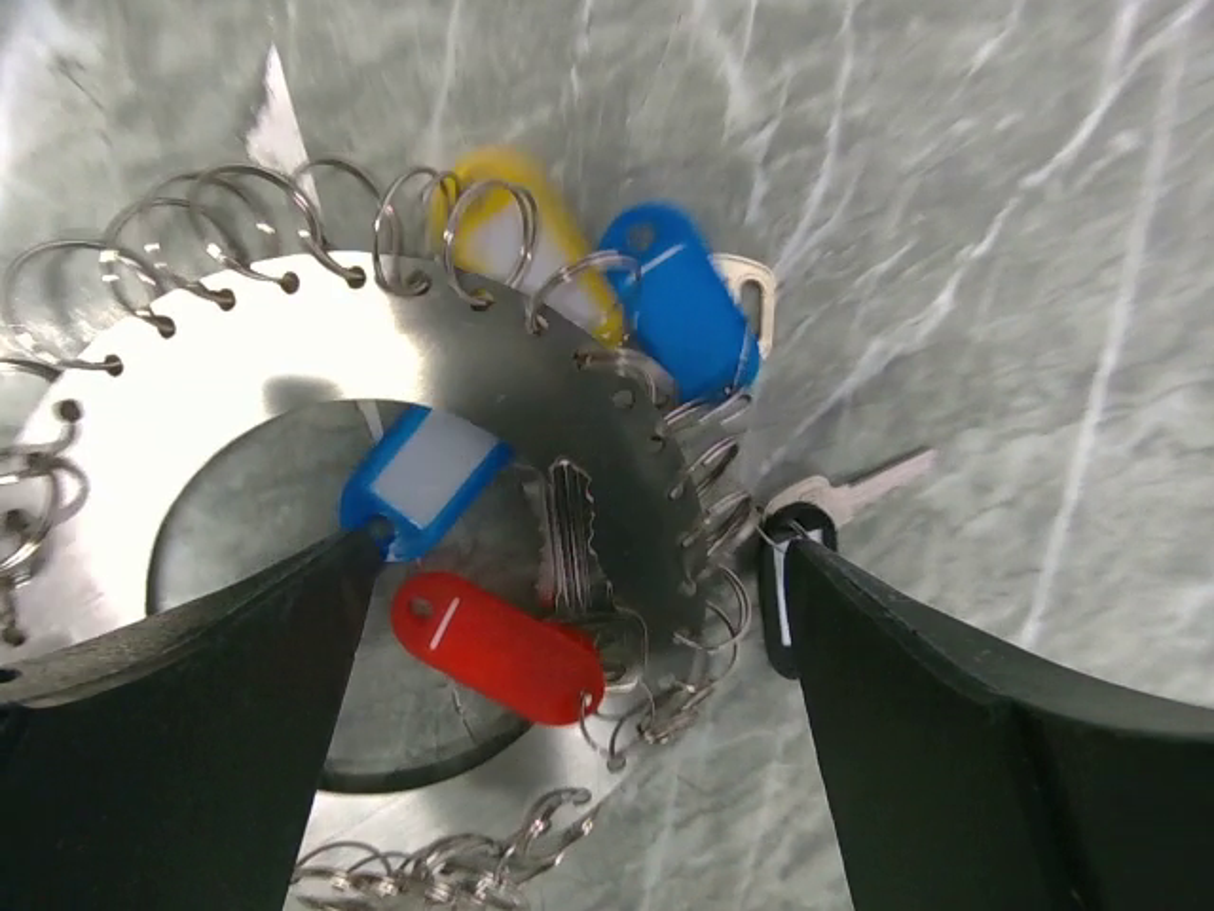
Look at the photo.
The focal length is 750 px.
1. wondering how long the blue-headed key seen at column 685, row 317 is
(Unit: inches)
1.7
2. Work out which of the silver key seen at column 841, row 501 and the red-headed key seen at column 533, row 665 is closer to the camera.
red-headed key
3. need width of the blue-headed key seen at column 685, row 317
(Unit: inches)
0.9
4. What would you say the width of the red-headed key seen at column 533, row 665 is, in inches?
0.7
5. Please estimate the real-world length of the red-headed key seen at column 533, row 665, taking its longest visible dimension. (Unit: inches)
1.9
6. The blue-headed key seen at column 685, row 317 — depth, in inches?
6.2
